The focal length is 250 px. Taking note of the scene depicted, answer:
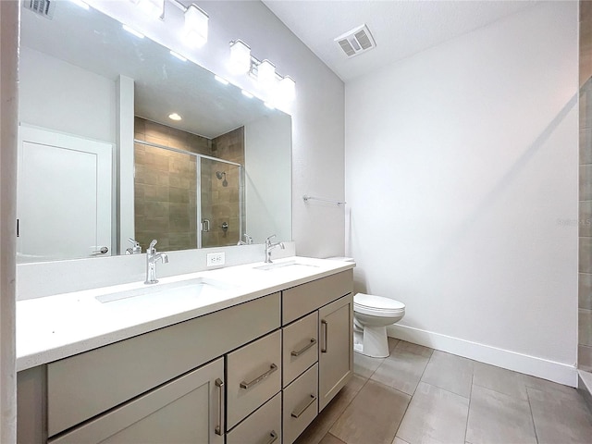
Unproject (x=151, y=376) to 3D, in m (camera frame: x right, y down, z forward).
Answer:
(-0.39, 0.41, 0.66)

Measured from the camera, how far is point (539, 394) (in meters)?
1.56

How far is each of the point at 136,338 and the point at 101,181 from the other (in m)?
0.74

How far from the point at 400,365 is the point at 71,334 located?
2030 millimetres

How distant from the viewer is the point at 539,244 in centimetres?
175

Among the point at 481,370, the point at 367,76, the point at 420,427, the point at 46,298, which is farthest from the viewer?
the point at 367,76

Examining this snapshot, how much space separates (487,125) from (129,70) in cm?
239

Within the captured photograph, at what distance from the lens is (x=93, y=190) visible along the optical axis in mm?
1024

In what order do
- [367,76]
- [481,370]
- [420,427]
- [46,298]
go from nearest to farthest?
[46,298] → [420,427] → [481,370] → [367,76]

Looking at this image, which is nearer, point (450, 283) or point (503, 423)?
point (503, 423)

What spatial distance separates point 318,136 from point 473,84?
4.22 ft

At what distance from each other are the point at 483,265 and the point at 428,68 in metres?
1.73

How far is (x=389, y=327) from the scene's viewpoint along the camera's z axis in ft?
7.75

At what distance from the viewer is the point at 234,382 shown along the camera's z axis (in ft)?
2.84

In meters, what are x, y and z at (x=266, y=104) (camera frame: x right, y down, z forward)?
(-0.21, -0.85, 1.80)

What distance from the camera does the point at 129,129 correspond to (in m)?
1.13

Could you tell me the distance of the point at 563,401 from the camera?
150 cm

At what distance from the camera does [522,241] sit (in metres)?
1.81

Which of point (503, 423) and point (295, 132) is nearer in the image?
point (503, 423)

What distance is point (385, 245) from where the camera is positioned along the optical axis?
7.92 feet

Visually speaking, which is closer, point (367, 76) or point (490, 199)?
point (490, 199)

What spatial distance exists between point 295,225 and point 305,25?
1563 mm

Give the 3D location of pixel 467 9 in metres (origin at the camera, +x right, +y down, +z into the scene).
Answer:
(1.24, -1.53, 1.79)
